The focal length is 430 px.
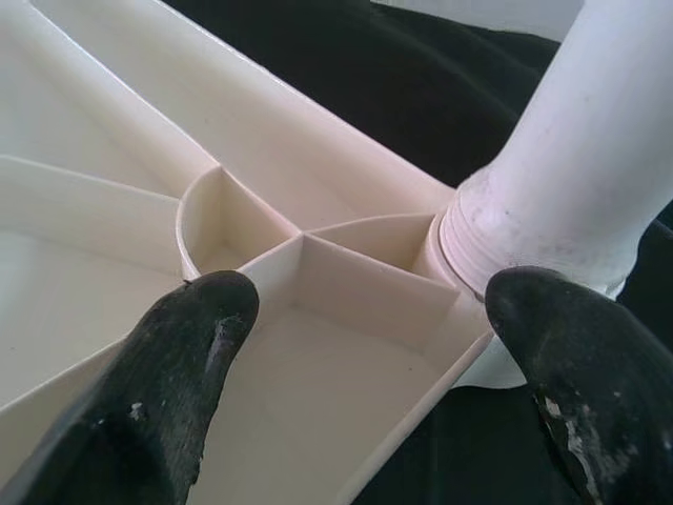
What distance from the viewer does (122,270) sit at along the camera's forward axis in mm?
168

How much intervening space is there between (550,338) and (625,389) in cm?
1.6

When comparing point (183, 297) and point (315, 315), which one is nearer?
point (183, 297)

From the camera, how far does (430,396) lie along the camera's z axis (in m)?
0.113

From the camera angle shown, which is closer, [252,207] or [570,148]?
[570,148]

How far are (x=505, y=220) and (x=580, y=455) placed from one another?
63 mm

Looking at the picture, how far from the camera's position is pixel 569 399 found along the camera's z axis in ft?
0.225

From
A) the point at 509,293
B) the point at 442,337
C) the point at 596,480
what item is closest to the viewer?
the point at 596,480

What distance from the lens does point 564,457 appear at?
7.1cm

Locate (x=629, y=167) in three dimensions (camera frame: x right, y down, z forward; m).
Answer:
(0.064, -0.017, 0.093)

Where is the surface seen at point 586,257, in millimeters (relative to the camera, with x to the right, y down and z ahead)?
(64, 3, 109)

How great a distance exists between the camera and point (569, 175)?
0.099 m

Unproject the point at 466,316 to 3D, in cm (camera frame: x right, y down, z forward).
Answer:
(4.0, 2.2, 13.3)

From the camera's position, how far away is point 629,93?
0.281 feet

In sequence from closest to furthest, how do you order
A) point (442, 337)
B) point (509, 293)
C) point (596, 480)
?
point (596, 480) < point (509, 293) < point (442, 337)

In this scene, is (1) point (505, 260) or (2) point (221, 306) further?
(1) point (505, 260)

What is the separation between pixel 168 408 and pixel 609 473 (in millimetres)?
65

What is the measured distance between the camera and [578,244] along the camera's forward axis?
107mm

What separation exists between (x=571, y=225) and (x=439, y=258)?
0.139ft

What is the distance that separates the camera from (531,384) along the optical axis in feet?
0.268

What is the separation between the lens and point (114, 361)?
0.063m
